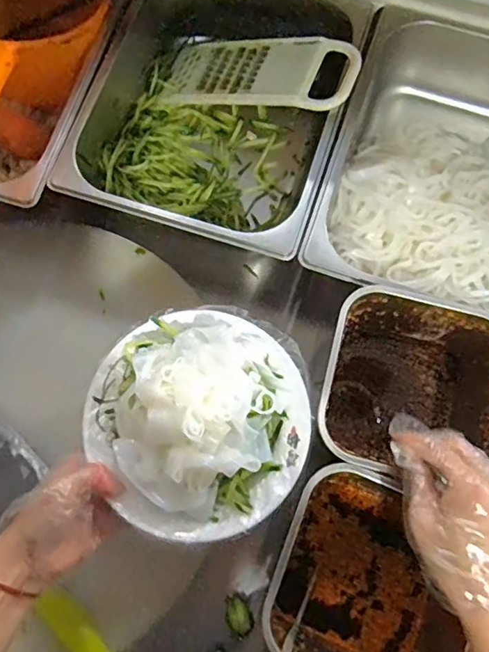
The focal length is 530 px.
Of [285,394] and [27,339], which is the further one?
[27,339]

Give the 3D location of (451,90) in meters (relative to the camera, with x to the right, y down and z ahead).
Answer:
(0.255, -0.291, 0.651)

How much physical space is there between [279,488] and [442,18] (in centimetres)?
52.3

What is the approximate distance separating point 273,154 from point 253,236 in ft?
0.571

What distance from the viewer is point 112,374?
0.475 meters

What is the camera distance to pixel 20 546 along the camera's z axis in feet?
1.376

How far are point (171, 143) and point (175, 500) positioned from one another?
1.366ft

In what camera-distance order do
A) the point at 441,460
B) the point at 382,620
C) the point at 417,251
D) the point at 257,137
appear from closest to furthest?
the point at 441,460 → the point at 382,620 → the point at 417,251 → the point at 257,137

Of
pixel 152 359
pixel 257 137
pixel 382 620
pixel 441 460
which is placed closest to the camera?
pixel 441 460

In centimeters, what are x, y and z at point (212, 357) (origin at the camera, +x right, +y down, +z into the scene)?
(-2.6, 2.5, 42.9)

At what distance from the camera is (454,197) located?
55.9 centimetres

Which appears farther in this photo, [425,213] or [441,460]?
[425,213]

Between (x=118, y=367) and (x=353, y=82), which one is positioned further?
(x=353, y=82)

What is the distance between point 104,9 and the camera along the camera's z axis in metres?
0.567

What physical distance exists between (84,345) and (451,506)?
405 mm

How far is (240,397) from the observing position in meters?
0.424

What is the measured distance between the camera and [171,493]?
43.2cm

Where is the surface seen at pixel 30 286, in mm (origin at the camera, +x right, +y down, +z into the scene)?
(-241, -45, 599)

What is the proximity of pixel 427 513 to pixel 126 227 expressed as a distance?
423 mm

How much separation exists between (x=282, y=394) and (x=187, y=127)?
1.221 ft

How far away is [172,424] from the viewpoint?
422mm

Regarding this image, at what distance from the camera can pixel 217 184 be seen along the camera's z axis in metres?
0.617

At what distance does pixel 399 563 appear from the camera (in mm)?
508
